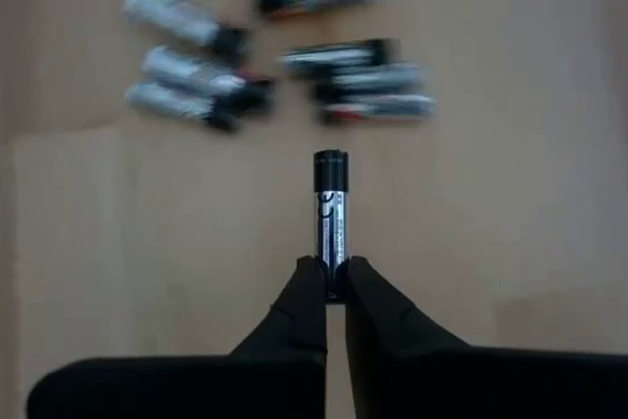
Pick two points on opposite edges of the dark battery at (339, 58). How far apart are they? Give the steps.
Real size ~ 4.2 cm
Endpoints: (285, 66), (390, 51)
Apparent size = sqrt((390 - 285)**2 + (66 - 51)**2) = 106 px
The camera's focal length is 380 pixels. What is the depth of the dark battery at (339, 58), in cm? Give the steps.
Distance from the camera = focal length * real size / apparent size = 380 * 4.2 / 106 = 15.1 cm
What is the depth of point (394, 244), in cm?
14.5
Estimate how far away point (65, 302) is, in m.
0.143
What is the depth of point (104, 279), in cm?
14.4
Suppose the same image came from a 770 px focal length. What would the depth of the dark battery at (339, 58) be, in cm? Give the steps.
Distance from the camera = focal length * real size / apparent size = 770 * 4.2 / 106 = 30.5 cm
